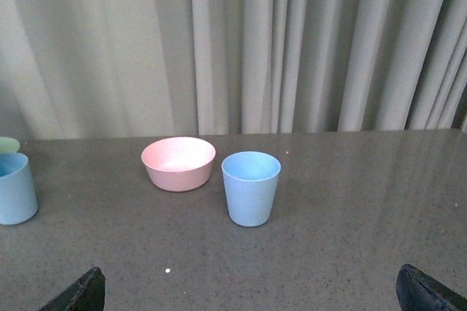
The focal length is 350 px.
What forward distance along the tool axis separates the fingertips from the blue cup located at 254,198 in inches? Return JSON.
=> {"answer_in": 12.5}
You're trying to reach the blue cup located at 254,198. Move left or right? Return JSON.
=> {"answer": "right"}
